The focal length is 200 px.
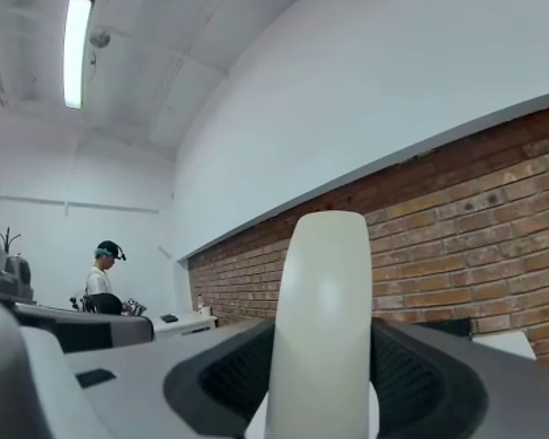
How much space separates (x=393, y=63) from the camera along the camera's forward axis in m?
0.556

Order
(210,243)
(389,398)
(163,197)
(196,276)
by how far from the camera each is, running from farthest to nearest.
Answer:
(163,197) > (196,276) > (210,243) > (389,398)

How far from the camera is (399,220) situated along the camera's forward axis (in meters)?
0.655

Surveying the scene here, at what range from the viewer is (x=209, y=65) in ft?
6.046

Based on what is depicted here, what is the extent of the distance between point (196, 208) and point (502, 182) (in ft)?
7.504

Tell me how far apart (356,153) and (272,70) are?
1.000 m

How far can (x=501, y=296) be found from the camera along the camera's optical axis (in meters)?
0.343

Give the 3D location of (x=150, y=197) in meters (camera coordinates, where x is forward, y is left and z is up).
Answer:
(2.938, 1.911, 0.327)

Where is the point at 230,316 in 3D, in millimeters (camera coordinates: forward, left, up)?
(1691, 414, -845)

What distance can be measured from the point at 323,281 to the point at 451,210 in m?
0.706

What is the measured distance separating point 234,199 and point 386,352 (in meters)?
1.386

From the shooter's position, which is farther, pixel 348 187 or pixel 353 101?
pixel 348 187

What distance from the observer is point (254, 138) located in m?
1.264

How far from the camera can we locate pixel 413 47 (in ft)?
1.603

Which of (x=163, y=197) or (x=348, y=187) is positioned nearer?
(x=348, y=187)

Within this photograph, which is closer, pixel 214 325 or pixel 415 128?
pixel 415 128

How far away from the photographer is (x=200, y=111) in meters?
2.477

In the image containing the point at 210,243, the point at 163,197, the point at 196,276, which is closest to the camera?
the point at 210,243

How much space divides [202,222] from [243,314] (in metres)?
0.901

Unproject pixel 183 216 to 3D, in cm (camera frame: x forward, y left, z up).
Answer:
(248.0, 114.4, 4.2)

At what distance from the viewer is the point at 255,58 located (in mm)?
1458

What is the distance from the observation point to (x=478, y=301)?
0.399m

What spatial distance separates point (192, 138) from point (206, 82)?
761mm
